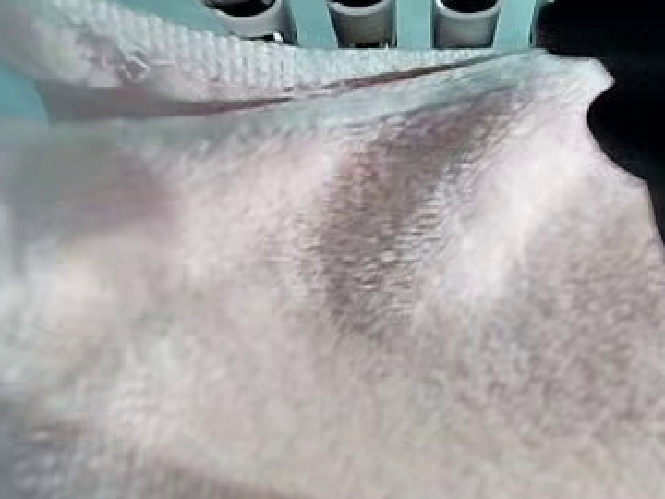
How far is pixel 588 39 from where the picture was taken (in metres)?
0.051

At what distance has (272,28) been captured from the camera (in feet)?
0.333

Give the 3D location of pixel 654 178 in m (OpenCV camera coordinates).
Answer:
(0.030, -0.006, 0.049)

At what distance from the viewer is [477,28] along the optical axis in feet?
0.309

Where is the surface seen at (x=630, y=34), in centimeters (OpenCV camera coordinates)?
(2.6, -1.9, 4.6)

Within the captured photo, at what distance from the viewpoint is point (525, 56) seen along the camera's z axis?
0.102m

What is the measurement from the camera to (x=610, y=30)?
0.155ft

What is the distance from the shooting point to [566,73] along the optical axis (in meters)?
0.104

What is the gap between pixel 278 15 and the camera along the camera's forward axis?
101mm

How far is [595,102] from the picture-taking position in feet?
0.178

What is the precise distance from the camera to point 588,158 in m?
0.102
